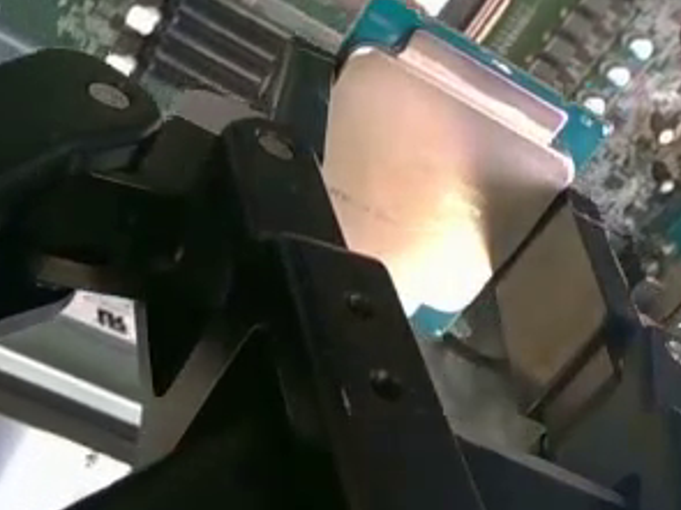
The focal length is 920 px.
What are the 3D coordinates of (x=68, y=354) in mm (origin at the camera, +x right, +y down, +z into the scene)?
(-67, 24, 232)

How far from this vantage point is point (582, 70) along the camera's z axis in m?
0.320

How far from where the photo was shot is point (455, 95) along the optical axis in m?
0.137

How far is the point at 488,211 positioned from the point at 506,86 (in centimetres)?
2.2

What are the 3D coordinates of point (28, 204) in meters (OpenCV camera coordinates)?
(-0.032, -0.005, 0.095)

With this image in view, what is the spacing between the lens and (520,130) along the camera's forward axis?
0.140 m

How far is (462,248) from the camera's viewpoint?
153mm

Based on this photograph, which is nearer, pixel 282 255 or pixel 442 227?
pixel 282 255

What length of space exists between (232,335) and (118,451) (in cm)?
14.6

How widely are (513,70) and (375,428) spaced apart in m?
0.082

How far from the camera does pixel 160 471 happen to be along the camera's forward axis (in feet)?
0.242

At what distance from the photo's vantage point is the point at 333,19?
314 mm

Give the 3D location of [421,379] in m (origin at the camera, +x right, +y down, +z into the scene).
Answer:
(0.007, 0.011, 0.081)

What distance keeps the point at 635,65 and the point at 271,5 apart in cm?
13.1

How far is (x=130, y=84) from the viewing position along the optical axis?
0.110 m

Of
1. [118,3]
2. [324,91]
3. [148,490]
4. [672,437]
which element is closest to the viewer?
[148,490]

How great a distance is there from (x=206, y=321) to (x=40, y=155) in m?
0.024

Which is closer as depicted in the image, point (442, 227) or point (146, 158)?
point (146, 158)

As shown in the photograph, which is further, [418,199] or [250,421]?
[418,199]

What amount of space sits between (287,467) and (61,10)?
27.9cm

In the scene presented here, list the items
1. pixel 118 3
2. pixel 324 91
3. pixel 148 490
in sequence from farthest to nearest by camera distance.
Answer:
pixel 118 3 → pixel 324 91 → pixel 148 490

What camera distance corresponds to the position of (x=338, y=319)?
8.3 centimetres

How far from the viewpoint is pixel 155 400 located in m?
0.101
